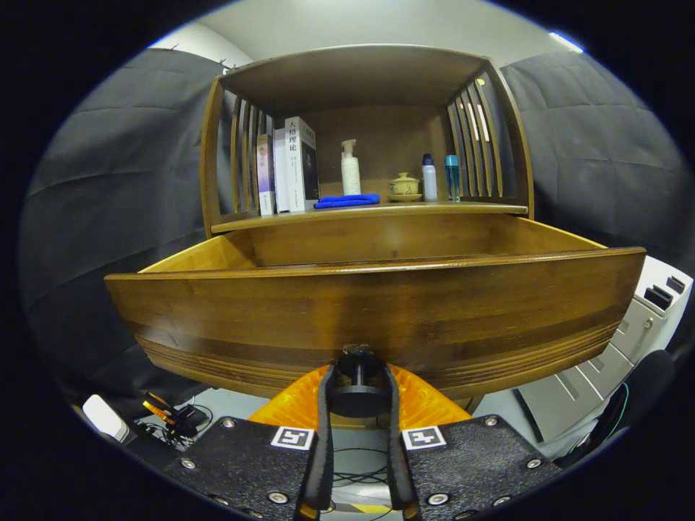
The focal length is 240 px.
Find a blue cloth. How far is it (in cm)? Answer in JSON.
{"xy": [347, 200], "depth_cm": 51.2}
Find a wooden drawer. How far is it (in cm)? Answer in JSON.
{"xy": [374, 305], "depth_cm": 13.4}
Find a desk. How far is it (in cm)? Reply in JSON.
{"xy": [453, 209], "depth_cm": 31.4}
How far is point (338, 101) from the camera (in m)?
0.50
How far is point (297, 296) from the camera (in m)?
0.14
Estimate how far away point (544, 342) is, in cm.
14.3
